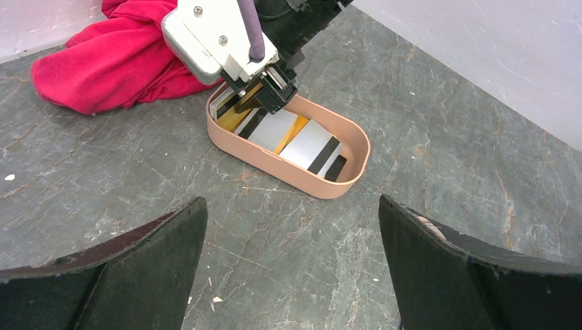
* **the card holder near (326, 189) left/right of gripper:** Right.
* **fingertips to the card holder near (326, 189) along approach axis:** 10 cm.
